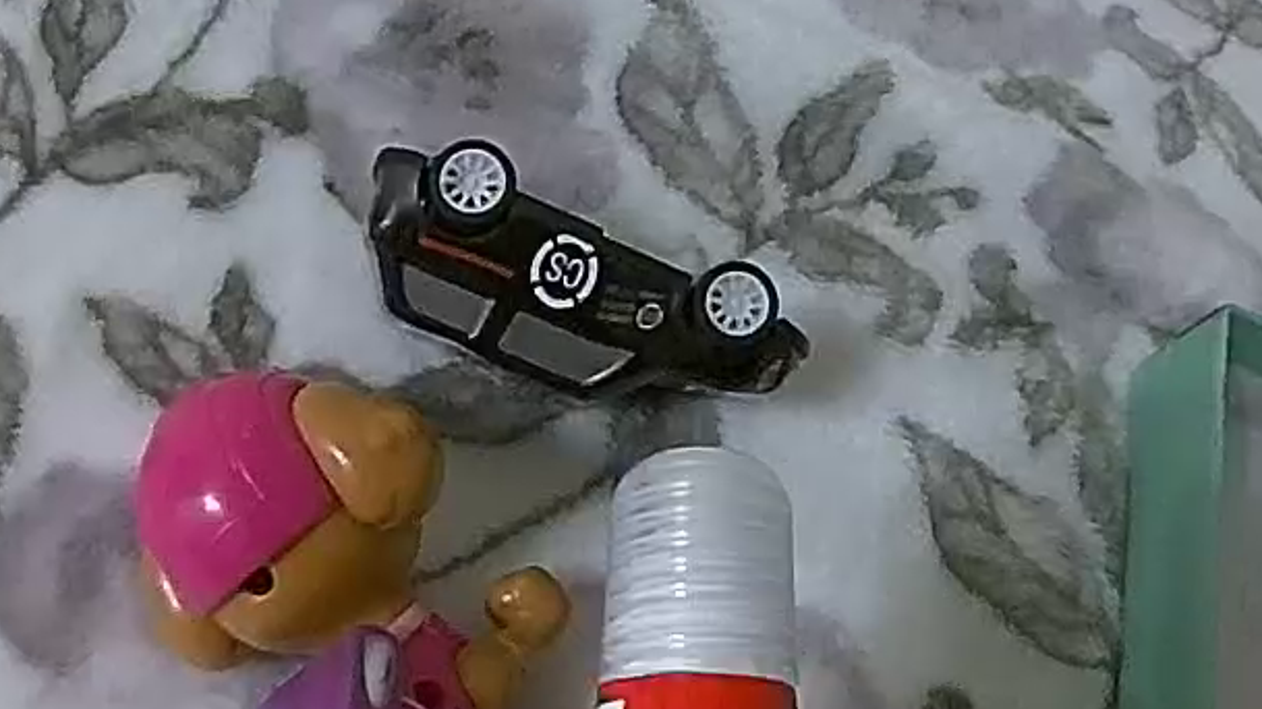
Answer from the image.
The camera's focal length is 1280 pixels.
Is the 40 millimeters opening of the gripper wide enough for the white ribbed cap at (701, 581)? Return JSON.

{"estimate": true}

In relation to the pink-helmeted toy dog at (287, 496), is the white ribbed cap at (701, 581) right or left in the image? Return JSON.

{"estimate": "right"}

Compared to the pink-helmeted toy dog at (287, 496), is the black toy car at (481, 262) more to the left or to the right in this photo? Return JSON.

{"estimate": "right"}

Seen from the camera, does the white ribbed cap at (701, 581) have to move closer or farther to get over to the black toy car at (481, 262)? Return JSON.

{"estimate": "farther"}

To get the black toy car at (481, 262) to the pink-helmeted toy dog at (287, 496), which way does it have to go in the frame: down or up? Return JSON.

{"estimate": "down"}

